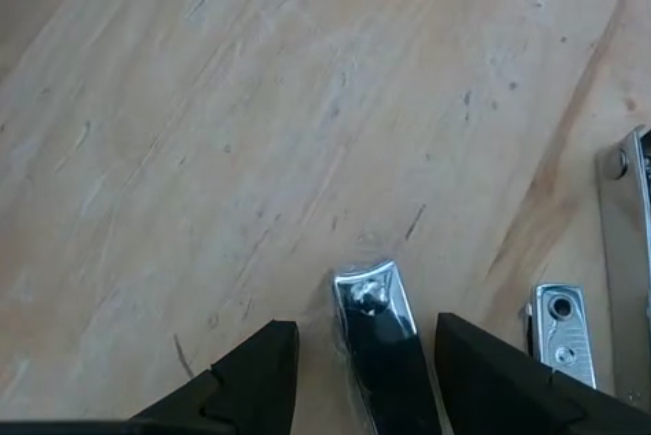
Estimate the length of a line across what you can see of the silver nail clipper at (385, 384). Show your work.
Physical span ~ 1.7 cm
Edges: (354, 393), (428, 374)
Apparent span = sqrt((428 - 354)**2 + (393 - 374)**2) = 76 px
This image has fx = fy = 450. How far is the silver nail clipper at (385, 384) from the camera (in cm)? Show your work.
Depth = focal length * physical span / apparent span = 450 * 1.7 / 76 = 10.1 cm
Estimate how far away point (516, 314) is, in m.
0.101
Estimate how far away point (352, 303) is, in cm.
9.7
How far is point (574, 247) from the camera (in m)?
0.103
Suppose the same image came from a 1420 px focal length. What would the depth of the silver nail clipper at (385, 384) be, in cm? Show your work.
Depth = focal length * physical span / apparent span = 1420 * 1.7 / 76 = 31.8 cm
